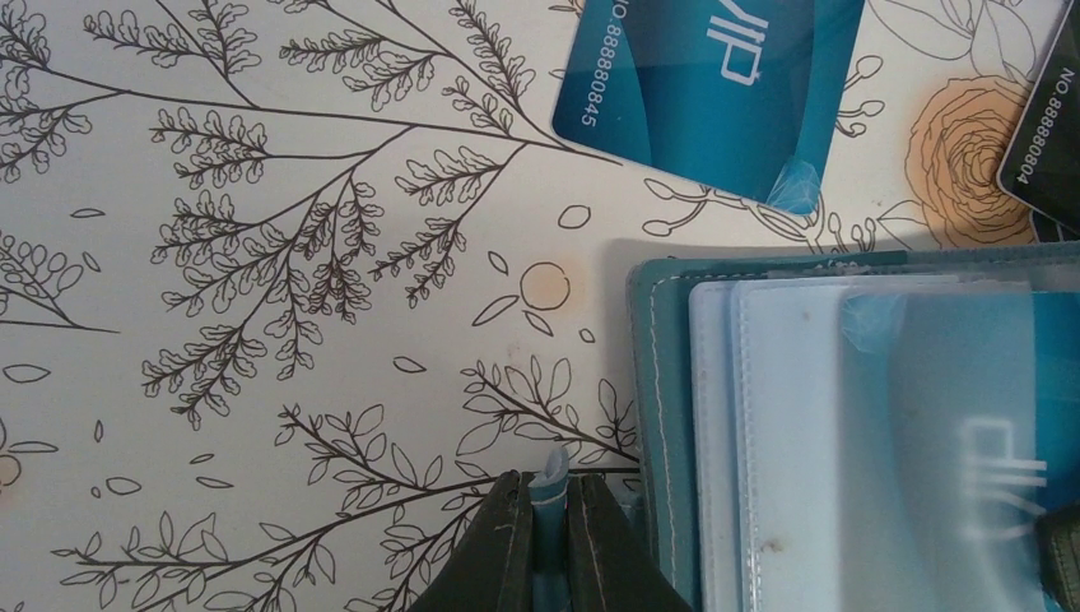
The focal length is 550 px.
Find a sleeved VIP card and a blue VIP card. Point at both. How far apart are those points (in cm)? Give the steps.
Sleeved VIP card: at (1041, 166), depth ~ 11.2 cm
Blue VIP card: at (703, 83), depth ~ 10.5 cm
Gap across the image ~ 7.3 cm
Depth gap = 11.2 - 10.5 = 0.7 cm
Total distance = sqrt(gap across the image**2 + depth gap**2) = sqrt(7.3**2 + 0.7**2) = 7.3 cm
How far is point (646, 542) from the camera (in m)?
0.100
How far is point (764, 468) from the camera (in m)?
0.095
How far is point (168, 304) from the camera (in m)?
0.092
